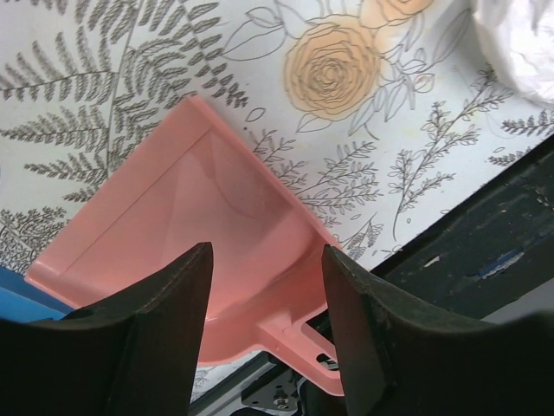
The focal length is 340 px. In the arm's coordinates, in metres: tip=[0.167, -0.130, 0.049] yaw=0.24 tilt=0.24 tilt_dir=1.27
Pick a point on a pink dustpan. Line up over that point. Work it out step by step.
Pink dustpan: at (191, 186)
Going straight down, the gripper lands at: (259, 202)
Gap right in the picture ~ -0.033 m
Gap up in the picture ~ 0.013 m
Picture right, in the arm's axes = (cos(yaw), sin(yaw)) = (cos(0.24), sin(0.24)) = (0.971, 0.238)
Picture up, in the arm's axes = (-sin(yaw), cos(yaw)) = (-0.238, 0.971)
Move = gap right * picture right + gap up * picture up = -0.033 * (0.971, 0.238) + 0.013 * (-0.238, 0.971) = (-0.035, 0.005) m
Target = tip + move = (0.167, -0.130) + (-0.035, 0.005) = (0.132, -0.125) m
Length of the move = sqrt((-0.035)**2 + 0.005**2) = 0.035 m
Lined up before the move (within 0.02 m)? 0.035 >= 0.02, so no
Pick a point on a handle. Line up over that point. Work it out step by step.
Handle: at (295, 342)
Going straight down, the gripper lands at: (259, 202)
Gap right in the picture ~ 0.019 m
Gap up in the picture ~ -0.090 m
Picture right, in the arm's axes = (cos(yaw), sin(yaw)) = (cos(0.24), sin(0.24)) = (0.971, 0.238)
Picture up, in the arm's axes = (-sin(yaw), cos(yaw)) = (-0.238, 0.971)
Move = gap right * picture right + gap up * picture up = 0.019 * (0.971, 0.238) + (-0.090) * (-0.238, 0.971) = (0.040, -0.083) m
Target = tip + move = (0.167, -0.130) + (0.040, -0.083) = (0.207, -0.213) m
Length of the move = sqrt(0.040**2 + (-0.083)**2) = 0.092 m
Lined up before the move (within 0.02 m)? 0.092 >= 0.02, so no
